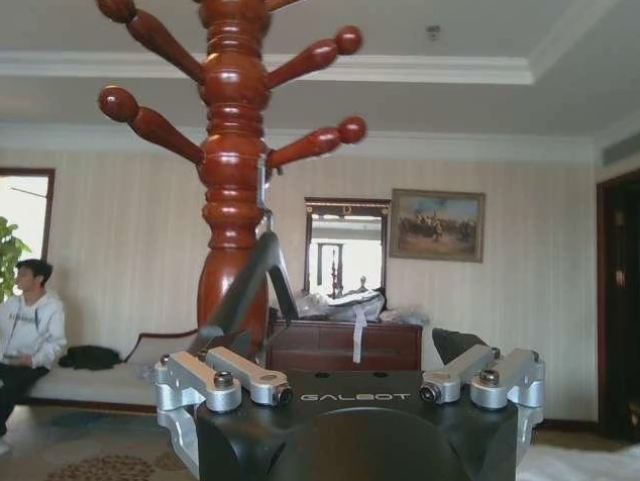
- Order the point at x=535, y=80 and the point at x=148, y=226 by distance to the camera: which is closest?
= point at x=535, y=80
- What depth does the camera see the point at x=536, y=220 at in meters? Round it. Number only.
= 3.5
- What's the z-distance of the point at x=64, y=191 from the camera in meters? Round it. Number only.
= 3.7
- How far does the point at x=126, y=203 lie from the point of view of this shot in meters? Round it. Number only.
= 3.7
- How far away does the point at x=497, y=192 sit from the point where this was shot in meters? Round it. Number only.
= 3.5
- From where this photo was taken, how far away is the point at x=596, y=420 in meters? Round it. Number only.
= 3.3
